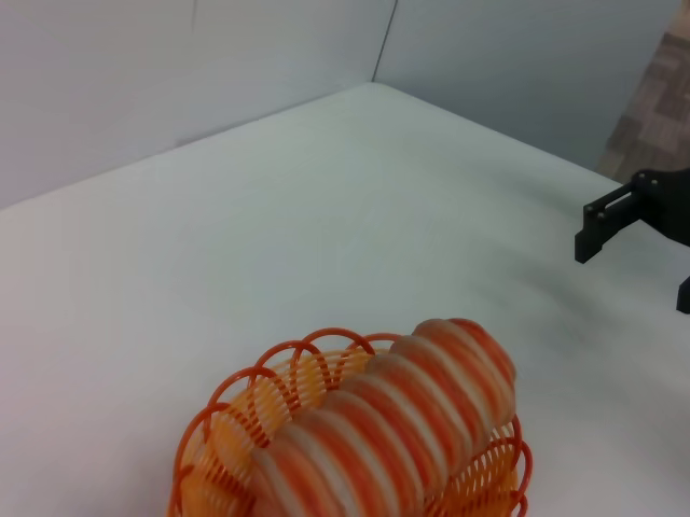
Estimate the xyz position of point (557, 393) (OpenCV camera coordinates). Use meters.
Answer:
(0.137, 0.083, 0.412)

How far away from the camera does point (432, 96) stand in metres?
0.84

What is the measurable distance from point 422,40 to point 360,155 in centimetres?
25.4

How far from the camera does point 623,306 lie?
1.722 ft

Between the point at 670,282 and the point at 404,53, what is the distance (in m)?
0.43

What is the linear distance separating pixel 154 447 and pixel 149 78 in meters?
0.29

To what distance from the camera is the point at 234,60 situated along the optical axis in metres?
0.57

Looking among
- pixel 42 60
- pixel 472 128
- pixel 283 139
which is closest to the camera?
pixel 42 60

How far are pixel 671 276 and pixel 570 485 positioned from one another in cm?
31.6

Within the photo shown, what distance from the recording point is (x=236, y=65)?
57.5 centimetres

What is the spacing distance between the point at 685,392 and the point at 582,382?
8.0 cm

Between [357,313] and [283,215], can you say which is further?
[283,215]

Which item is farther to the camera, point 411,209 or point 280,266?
point 411,209

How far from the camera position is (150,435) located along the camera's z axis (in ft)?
1.02

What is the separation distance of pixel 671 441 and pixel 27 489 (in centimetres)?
35.4

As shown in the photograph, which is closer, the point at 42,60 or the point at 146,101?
the point at 42,60

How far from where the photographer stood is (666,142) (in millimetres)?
3274

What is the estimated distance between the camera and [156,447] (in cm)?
30.5

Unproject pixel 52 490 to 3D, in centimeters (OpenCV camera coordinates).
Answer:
(-11.8, 9.5, 27.5)

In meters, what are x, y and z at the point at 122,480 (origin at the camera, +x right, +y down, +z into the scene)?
(-0.093, 0.095, 0.287)

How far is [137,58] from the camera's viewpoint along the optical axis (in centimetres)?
47.0

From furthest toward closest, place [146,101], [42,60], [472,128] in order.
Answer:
[472,128]
[146,101]
[42,60]

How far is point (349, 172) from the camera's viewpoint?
1.981 feet
